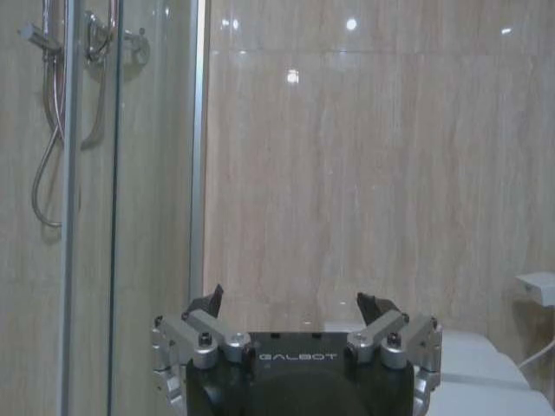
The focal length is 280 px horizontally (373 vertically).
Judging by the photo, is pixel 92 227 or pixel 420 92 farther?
pixel 420 92

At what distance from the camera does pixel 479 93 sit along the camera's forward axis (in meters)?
0.838

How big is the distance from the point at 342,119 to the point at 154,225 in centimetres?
58.1

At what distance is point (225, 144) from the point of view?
87.9cm

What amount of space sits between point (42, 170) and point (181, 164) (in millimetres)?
478

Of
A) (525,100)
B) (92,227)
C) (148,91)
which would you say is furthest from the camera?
(525,100)

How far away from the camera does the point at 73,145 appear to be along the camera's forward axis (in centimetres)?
41.5

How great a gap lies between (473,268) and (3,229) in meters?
1.456

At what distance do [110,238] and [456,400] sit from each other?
0.617m

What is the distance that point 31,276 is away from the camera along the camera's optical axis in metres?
0.867

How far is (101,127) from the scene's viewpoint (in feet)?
1.485

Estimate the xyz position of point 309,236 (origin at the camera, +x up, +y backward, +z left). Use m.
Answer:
(-0.055, -0.845, -0.091)

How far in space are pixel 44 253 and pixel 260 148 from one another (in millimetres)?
715

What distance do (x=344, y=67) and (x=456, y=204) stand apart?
46.3 cm

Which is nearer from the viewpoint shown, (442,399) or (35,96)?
(442,399)

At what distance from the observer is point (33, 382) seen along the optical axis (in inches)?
33.27

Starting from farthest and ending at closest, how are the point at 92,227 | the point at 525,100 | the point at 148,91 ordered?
the point at 525,100 → the point at 148,91 → the point at 92,227

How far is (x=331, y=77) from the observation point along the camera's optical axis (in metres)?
0.868

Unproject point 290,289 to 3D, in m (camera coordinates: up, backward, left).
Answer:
(-0.175, -0.837, -0.033)

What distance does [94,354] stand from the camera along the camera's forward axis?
0.432 meters

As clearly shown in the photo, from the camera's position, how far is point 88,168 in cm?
42.9

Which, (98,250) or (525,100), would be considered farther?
(525,100)

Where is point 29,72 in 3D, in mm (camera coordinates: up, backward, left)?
(335, -888, 796)
